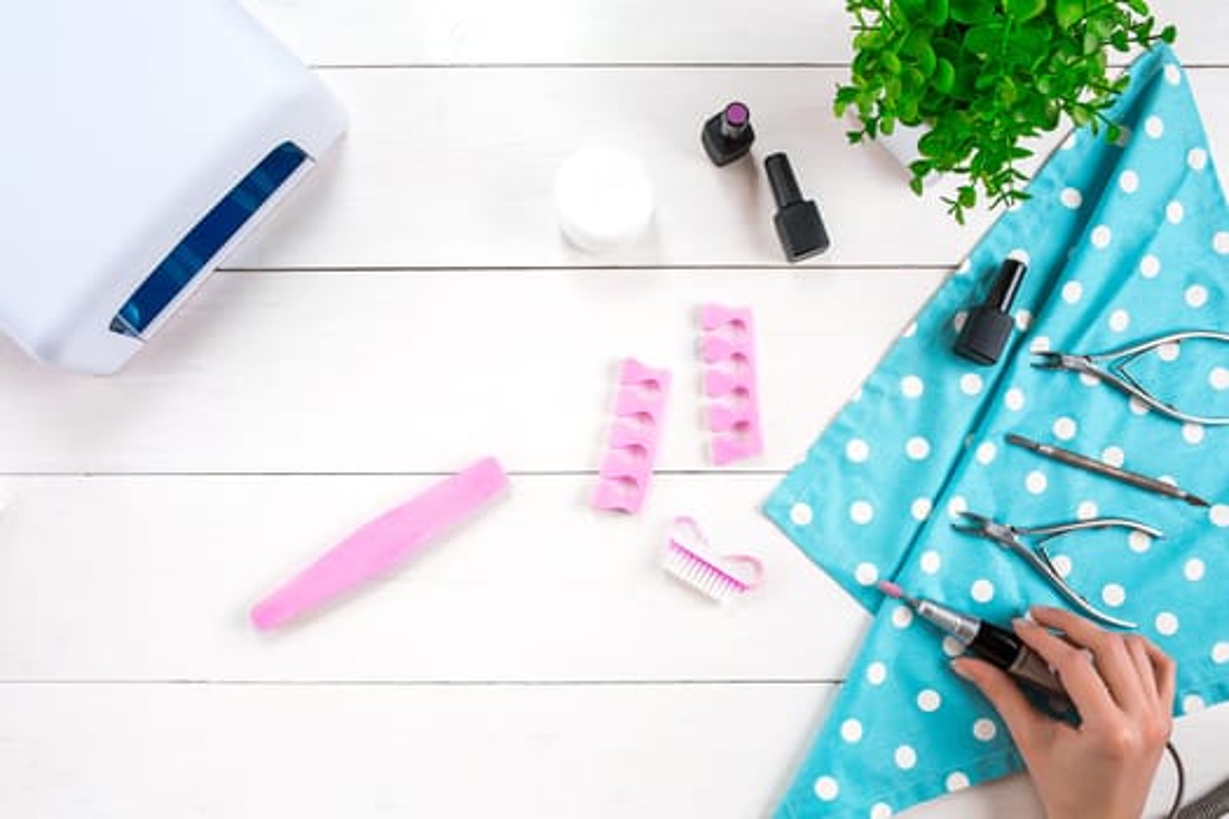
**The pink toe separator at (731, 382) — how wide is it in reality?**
about 3.1 cm

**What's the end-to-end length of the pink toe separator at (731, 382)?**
about 9.7 cm

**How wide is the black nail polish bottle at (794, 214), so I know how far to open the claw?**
about 2.7 cm

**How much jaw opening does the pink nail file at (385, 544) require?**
about 2.9 cm

